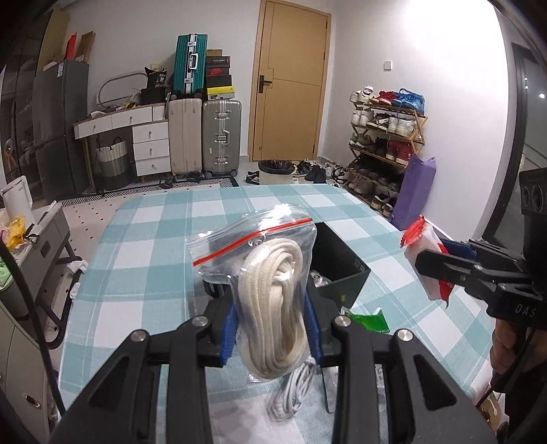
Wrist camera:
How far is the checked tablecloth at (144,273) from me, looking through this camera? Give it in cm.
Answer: 28 cm
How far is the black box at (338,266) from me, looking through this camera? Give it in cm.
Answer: 28 cm
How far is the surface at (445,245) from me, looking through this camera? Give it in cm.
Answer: 14 cm
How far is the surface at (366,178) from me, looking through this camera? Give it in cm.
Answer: 166 cm
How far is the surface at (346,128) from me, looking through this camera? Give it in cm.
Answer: 204 cm
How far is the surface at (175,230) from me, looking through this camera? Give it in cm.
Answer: 39 cm
